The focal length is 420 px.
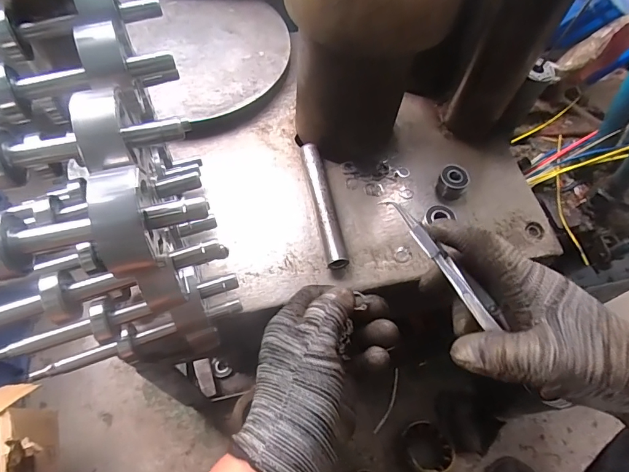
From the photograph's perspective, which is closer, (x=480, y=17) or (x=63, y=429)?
(x=480, y=17)

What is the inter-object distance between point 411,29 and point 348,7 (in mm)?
52

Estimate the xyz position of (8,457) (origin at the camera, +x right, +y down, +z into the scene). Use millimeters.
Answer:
(-360, 261, 490)

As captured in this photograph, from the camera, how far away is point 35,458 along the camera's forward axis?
20.79 inches

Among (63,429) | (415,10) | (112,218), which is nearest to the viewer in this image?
(112,218)

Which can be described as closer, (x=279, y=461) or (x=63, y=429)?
(x=279, y=461)

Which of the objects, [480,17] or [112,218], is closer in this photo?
[112,218]

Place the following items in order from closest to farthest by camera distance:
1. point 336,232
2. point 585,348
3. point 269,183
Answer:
1. point 585,348
2. point 336,232
3. point 269,183

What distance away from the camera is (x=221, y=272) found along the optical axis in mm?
393

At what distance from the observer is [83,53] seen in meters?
0.223

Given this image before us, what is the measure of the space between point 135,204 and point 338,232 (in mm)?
246

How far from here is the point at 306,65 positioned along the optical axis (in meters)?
0.397

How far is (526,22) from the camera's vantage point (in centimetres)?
37.7

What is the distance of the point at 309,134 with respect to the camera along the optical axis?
0.450 metres

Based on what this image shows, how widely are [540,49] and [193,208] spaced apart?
0.378 metres

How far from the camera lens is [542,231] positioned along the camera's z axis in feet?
1.446

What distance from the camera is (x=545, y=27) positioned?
38.4 cm

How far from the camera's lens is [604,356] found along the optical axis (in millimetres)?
236

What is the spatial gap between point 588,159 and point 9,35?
0.628 m

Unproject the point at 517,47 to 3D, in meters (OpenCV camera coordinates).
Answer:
(0.196, -0.182, 0.402)

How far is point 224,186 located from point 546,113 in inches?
20.69

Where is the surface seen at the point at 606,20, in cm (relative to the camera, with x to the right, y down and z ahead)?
(43.6, -32.2, 62.2)

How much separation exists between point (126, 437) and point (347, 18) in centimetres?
73.3
